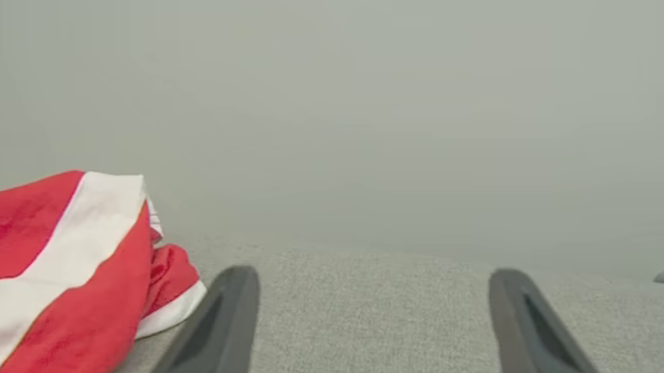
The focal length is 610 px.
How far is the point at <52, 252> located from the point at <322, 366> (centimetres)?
16.0 centimetres
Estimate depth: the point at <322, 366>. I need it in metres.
0.303 metres
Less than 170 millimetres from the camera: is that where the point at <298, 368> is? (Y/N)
N
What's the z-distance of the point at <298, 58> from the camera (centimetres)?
70.3 centimetres
